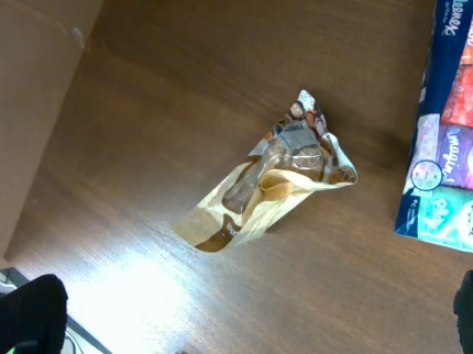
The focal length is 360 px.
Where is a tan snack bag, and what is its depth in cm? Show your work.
Location: (297, 165)
Edge pixels: (221, 249), (331, 134)
Size in pixels = sqrt((331 - 221)^2 + (249 - 134)^2) = 159 px
Physical size ≈ 17.3 cm
Distance from the camera = focal length * physical size / size in pixels = 360 * 17.3 / 159 = 39.2 cm
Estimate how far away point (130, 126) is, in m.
0.51
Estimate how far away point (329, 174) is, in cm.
35.2
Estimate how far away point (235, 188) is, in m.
0.41
